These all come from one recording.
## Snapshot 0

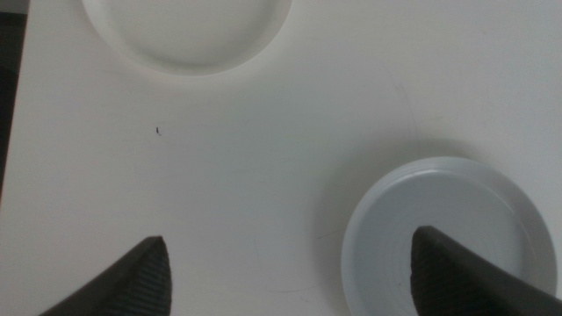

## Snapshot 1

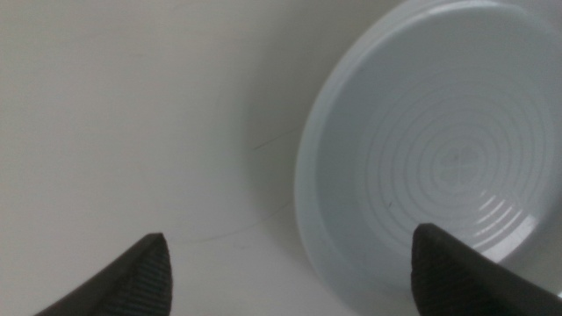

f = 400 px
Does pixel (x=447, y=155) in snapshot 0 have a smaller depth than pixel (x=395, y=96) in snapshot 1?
Nope

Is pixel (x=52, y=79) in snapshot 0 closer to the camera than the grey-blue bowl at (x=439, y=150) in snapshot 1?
Nope

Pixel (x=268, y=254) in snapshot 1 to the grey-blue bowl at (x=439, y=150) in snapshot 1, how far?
Approximately 101 millimeters

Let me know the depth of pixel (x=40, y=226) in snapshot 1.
Approximately 183 millimeters

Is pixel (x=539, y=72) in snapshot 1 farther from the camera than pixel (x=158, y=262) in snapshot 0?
Yep

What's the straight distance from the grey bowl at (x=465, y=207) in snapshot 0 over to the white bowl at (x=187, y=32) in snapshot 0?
Approximately 292 millimeters

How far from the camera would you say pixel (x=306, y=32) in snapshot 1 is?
Approximately 182 millimeters

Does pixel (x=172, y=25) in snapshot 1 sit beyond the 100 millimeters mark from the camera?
Yep

